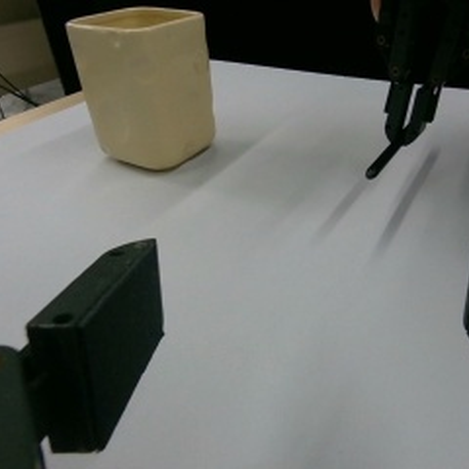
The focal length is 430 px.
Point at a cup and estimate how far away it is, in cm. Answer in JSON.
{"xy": [143, 85], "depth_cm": 30.6}
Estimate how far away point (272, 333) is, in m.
0.216
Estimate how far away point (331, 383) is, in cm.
19.2
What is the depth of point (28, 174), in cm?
35.2
